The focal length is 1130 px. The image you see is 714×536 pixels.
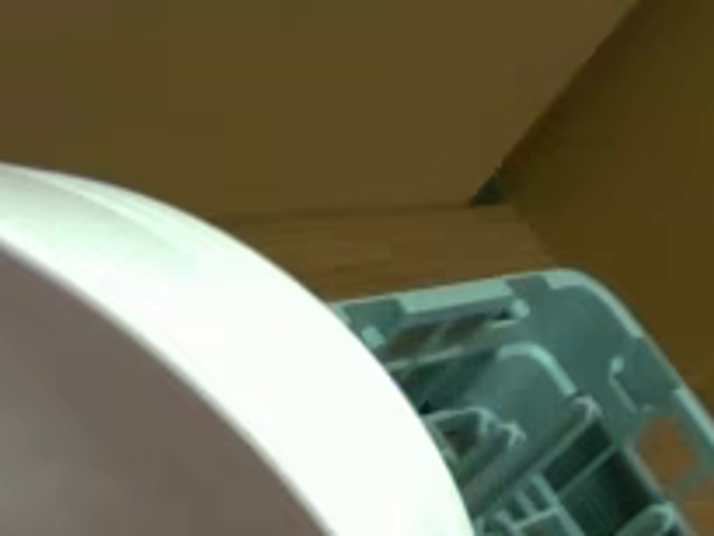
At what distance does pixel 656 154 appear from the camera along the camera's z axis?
0.613 m

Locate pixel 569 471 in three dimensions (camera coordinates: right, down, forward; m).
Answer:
(0.092, 0.088, 0.477)

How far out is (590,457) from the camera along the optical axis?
0.469 m

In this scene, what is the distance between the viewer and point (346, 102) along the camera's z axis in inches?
20.59

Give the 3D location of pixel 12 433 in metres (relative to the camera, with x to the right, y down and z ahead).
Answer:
(-0.039, 0.019, 0.132)

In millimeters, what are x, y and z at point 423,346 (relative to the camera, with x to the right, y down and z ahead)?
(26, 30, 430)

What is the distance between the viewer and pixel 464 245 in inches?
25.46

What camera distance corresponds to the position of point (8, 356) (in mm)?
127

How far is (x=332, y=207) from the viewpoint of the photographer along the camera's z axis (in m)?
0.592

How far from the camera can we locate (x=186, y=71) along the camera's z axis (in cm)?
44.8

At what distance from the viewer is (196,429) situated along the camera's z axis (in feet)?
0.406

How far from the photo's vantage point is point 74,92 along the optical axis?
422 mm
